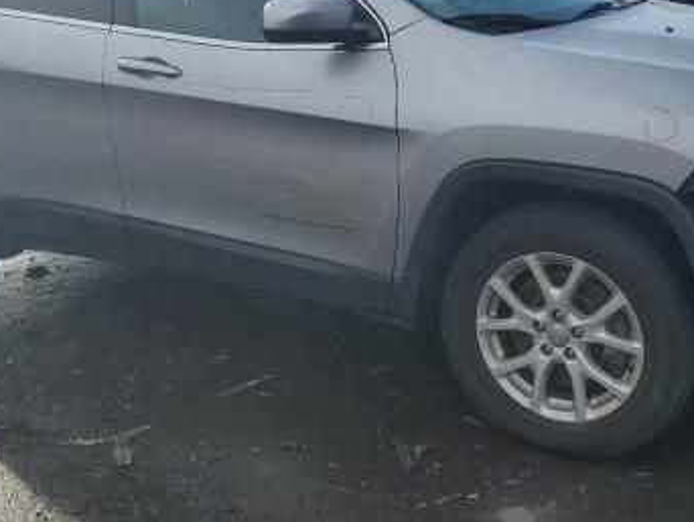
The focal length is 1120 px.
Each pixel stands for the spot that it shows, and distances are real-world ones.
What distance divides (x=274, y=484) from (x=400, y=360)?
107cm

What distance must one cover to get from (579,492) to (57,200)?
244 cm

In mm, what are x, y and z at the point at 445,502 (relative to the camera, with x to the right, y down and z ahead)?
(307, 748, 3502)

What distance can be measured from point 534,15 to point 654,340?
4.35 ft

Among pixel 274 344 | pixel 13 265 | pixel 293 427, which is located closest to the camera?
pixel 293 427

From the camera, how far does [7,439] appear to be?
4063 mm

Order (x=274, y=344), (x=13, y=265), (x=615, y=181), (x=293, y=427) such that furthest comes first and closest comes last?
(x=13, y=265) → (x=274, y=344) → (x=293, y=427) → (x=615, y=181)

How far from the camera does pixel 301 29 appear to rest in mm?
3655

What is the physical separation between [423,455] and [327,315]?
4.53ft

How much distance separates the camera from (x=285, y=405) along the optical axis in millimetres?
4220

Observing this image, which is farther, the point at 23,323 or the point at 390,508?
the point at 23,323

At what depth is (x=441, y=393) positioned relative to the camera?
4.26m

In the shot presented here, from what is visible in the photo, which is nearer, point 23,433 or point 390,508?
point 390,508

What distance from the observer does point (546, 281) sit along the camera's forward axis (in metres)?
3.61

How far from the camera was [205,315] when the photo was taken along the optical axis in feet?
16.9

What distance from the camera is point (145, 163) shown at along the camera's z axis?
4.32 meters

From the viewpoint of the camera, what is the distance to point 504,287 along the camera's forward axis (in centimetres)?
368

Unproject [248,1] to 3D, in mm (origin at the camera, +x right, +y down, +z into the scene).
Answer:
(-360, -951, 4059)

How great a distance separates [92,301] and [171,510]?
207 cm

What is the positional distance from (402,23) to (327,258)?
872mm

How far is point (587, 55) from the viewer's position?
11.5 ft

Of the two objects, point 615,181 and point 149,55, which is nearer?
point 615,181

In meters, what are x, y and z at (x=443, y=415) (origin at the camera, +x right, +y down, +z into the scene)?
(0.35, 0.56, 4.08)
